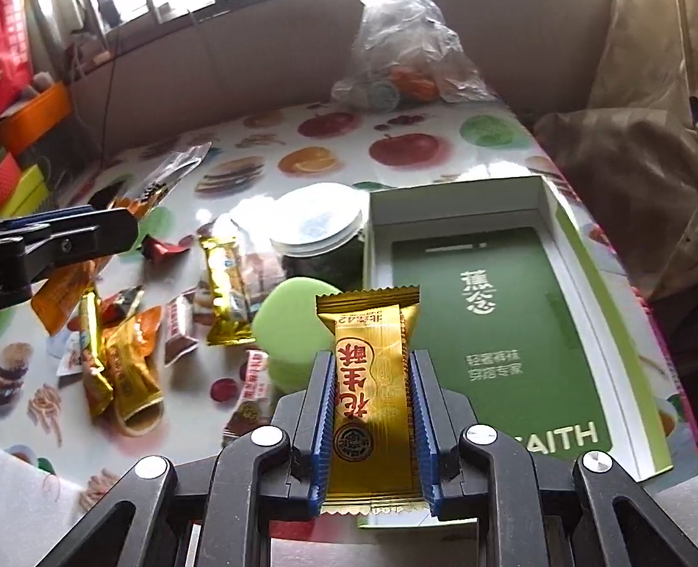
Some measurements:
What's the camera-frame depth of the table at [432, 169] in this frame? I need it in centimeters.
Relative to the camera, the table at [432, 169] sits at a depth of 37.9 centimeters.
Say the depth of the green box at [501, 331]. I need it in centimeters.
The distance from the camera to the green box at [501, 331] is 22.7 centimeters.
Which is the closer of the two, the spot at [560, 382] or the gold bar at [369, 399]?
In this photo, of the spot at [560, 382] and the gold bar at [369, 399], the one closer to the camera is the gold bar at [369, 399].
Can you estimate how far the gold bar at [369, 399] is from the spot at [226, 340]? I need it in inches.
Measured in 3D, the distance from the spot at [226, 340] to the gold bar at [369, 399] is 6.9 inches.
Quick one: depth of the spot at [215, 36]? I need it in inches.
The distance from the camera to the spot at [215, 36] is 21.7 inches.
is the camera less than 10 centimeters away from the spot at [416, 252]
No
